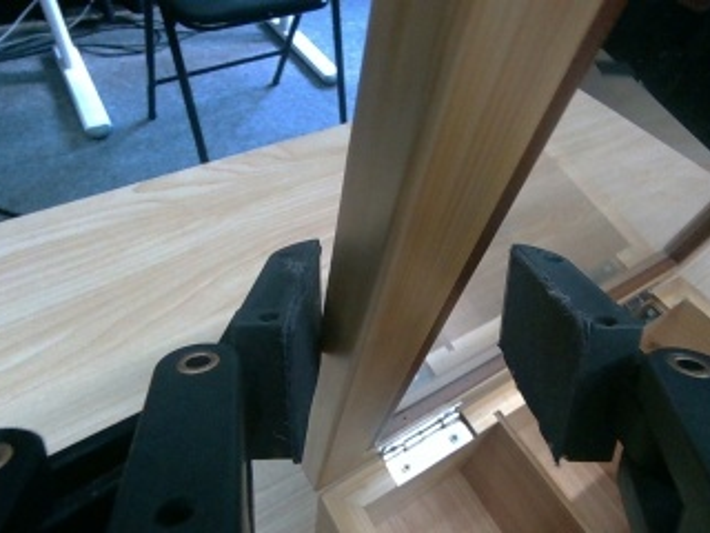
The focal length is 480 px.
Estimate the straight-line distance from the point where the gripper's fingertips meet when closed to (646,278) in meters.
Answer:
0.205

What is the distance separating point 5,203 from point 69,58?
1.872 ft

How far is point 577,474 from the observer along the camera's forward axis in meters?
0.248

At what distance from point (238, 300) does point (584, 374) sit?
0.268 m

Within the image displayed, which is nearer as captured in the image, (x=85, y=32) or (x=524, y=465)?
(x=524, y=465)

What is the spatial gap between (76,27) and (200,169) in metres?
1.766

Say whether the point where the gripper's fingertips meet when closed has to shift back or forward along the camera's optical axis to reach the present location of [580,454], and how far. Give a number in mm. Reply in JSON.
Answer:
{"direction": "back", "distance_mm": 40}

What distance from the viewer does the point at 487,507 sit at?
0.235 meters

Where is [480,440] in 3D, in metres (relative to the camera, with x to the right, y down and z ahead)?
(0.054, 0.075, 0.205)

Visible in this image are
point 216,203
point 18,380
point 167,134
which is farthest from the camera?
point 167,134

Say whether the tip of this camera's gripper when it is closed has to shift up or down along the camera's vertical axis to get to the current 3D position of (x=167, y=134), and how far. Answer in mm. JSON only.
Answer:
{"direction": "up", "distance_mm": 386}

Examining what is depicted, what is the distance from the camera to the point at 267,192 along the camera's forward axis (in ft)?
1.264

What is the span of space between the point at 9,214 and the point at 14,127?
0.362m

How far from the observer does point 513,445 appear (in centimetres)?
19.5

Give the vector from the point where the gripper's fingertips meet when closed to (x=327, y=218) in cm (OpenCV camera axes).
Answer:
(-3.4, -4.4, 25.8)

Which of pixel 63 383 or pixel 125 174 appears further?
pixel 125 174

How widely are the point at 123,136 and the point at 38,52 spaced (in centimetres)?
56.8

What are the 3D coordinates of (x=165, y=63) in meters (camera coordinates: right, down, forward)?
(-0.637, -0.683, 1.636)

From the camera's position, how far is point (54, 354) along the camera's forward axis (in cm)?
28.1

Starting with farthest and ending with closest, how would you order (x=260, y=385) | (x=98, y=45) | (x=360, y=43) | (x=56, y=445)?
(x=360, y=43) → (x=98, y=45) → (x=56, y=445) → (x=260, y=385)

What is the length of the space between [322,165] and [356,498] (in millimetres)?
295

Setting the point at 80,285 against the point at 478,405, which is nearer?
the point at 478,405

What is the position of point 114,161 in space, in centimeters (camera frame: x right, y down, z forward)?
(-64.4, -28.2, 130.8)

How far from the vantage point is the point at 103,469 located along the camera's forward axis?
62 millimetres

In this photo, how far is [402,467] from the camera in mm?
183

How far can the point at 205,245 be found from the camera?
343 millimetres

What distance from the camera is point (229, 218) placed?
36.2 centimetres
